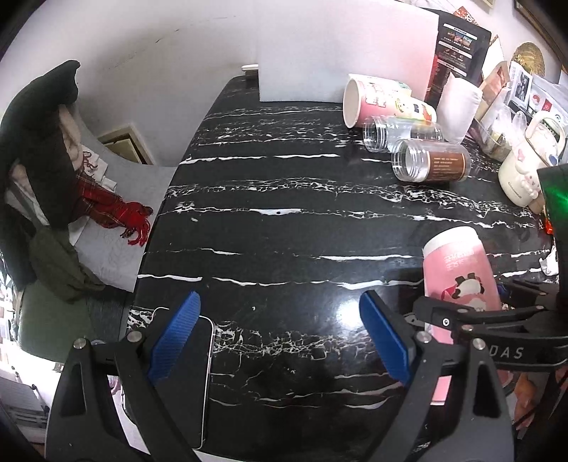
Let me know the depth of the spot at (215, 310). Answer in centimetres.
19.8 centimetres from the camera.
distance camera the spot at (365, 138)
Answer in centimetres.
Depth: 29.9 centimetres.
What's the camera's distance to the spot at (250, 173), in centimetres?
It's about 29.1 centimetres away.
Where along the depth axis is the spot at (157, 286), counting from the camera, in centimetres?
I'd estimate 21.3 centimetres.
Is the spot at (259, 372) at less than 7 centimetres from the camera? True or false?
false
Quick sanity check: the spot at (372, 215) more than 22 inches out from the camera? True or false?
false
